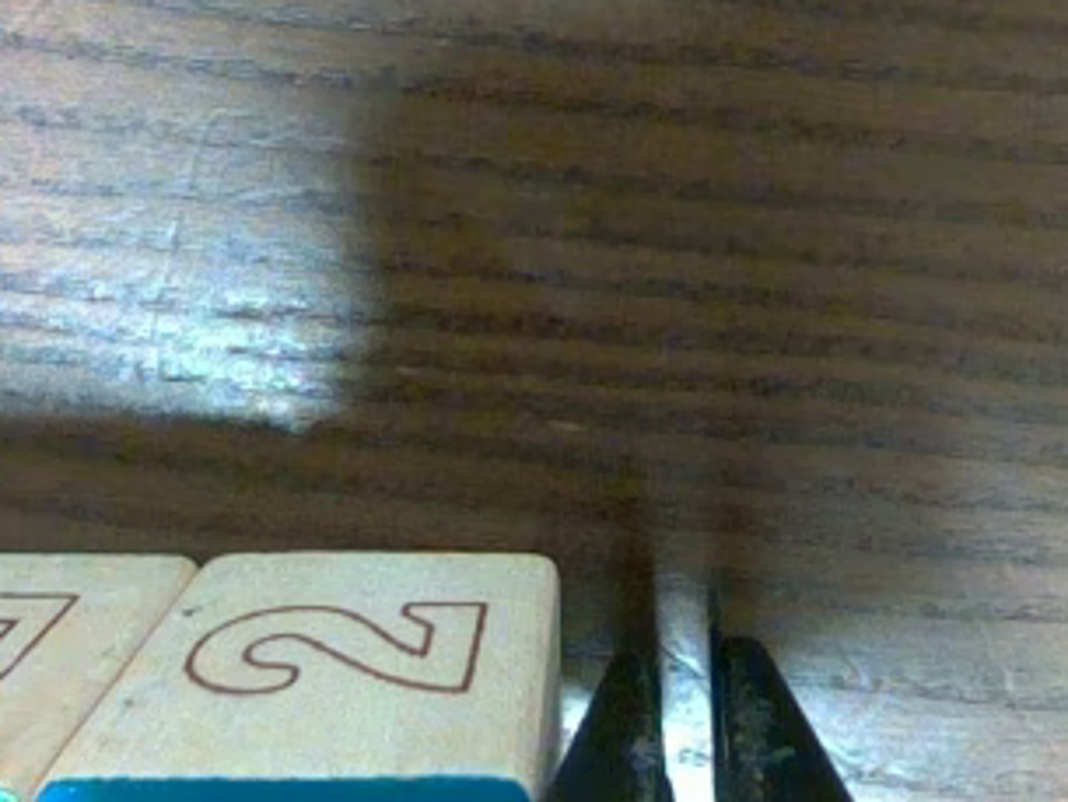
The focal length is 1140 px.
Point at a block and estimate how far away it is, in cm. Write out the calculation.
Position in the image: (292, 793)
Opposite edges: (57, 761), (548, 761)
Apparent size = 548 − 57 = 491 px
True size ≈ 3.0 cm
Distance = focal length × true size / apparent size = 1140 × 3.0 / 491 = 7.0 cm
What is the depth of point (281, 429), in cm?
9.3
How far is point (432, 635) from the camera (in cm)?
8.4
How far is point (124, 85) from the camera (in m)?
0.086
